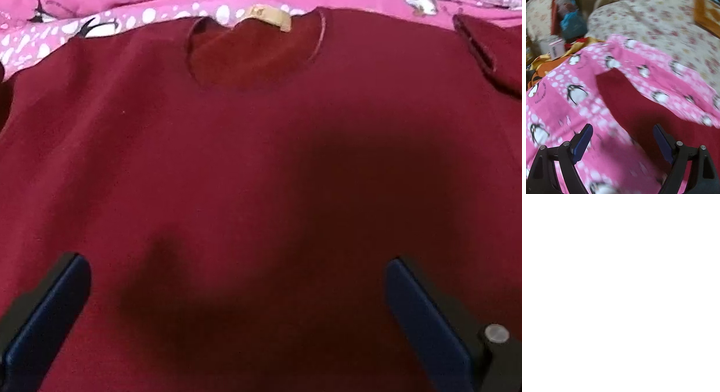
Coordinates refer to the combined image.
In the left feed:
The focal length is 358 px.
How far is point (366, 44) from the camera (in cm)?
21.6
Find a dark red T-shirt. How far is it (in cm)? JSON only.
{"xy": [252, 163], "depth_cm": 17.5}
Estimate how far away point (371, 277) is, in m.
0.131
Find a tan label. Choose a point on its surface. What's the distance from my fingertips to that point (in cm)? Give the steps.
Where the fingertips would meet: at (238, 252), depth ≈ 12.9 cm
Tan label: at (269, 16), depth ≈ 24.9 cm
Forward = object depth − fingertip depth = 24.9 − 12.9 = 12.0 cm
Right of the fingertips ≈ 2.4 cm
Down from the fingertips ≈ -13.7 cm
Distance = √(forward² + right² + down²) = √(12.0² + 2.4² + (-13.7)²) = 18.4 cm
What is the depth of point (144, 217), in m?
0.162
